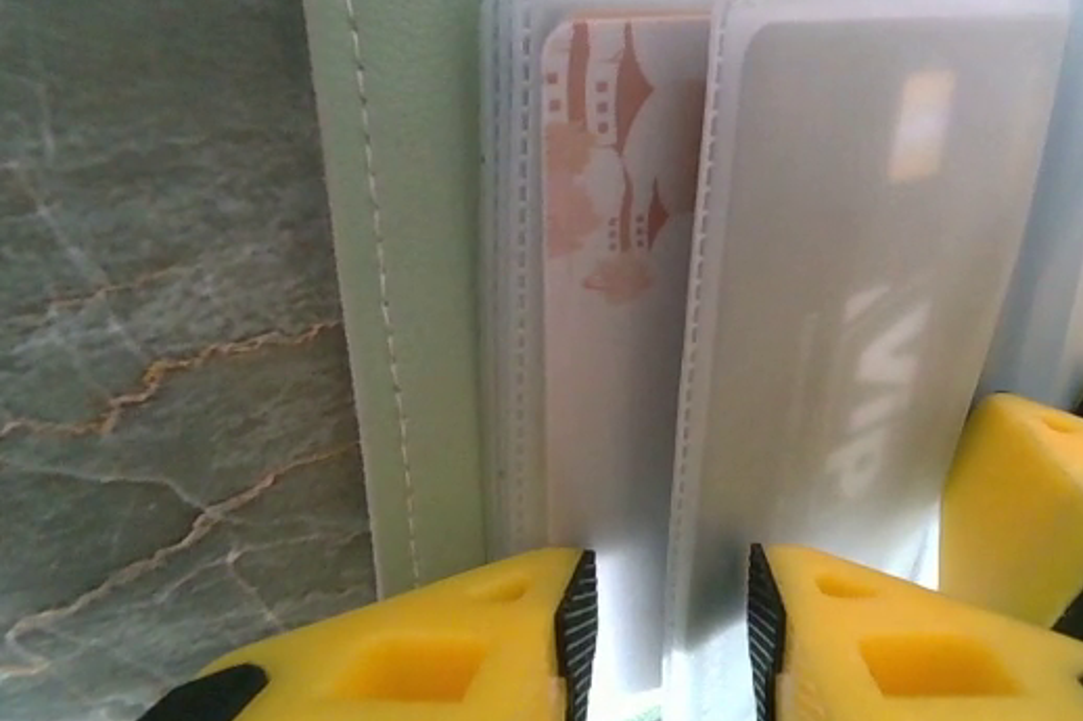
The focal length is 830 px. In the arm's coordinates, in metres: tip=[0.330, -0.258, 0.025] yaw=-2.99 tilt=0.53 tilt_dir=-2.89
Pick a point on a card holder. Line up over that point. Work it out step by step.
Card holder: at (385, 299)
Spot straight below the gripper: (658, 568)
Error right in the image ~ -0.024 m
Error up in the image ~ 0.037 m
Image right, in the arm's axes = (cos(yaw), sin(yaw)) = (cos(-2.99), sin(-2.99)) = (-0.989, -0.151)
Image up, in the arm's axes = (-sin(yaw), cos(yaw)) = (0.151, -0.989)
Move = error right * image right + error up * image up = -0.024 * (-0.989, -0.151) + 0.037 * (0.151, -0.989) = (0.029, -0.033) m
Goal = tip + move = (0.330, -0.258) + (0.029, -0.033) = (0.359, -0.291) m
Distance to move = sqrt(0.029**2 + (-0.033)**2) = 0.044 m
Lined up before moving (within 0.02 m)? 0.044 >= 0.02, so no
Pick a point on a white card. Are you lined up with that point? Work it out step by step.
White card: at (879, 276)
Spot straight below the gripper: (658, 568)
Error right in the image ~ 0.028 m
Error up in the image ~ 0.032 m
Image right, in the arm's axes = (cos(yaw), sin(yaw)) = (cos(-2.99), sin(-2.99)) = (-0.989, -0.151)
Image up, in the arm's axes = (-sin(yaw), cos(yaw)) = (0.151, -0.989)
Move = error right * image right + error up * image up = 0.028 * (-0.989, -0.151) + 0.032 * (0.151, -0.989) = (-0.023, -0.036) m
Goal = tip + move = (0.330, -0.258) + (-0.023, -0.036) = (0.307, -0.294) m
Distance to move = sqrt((-0.023)**2 + (-0.036)**2) = 0.043 m
Lined up (within 0.02 m)? 0.043 >= 0.02, so no
